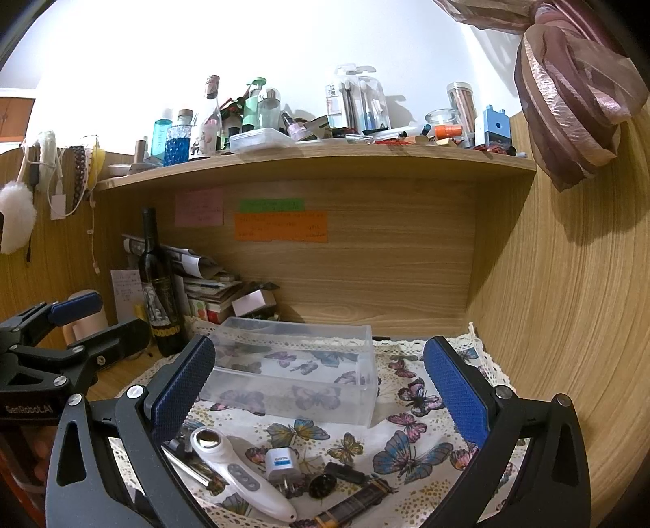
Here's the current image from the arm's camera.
How far does the camera sit from pixel (117, 187)?
Approximately 33.7 cm.
Find the distance between pixel (458, 441) and the camera.
Approximately 21.8 cm.
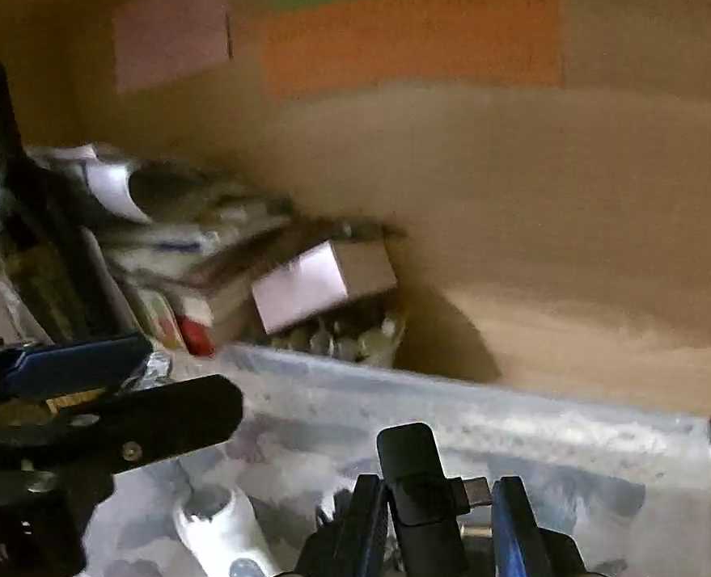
How far does the camera sit from pixel (463, 338)?
Approximately 35.9 cm.
Find the distance between pixel (679, 347) and the camera.
Approximately 27.6 cm.
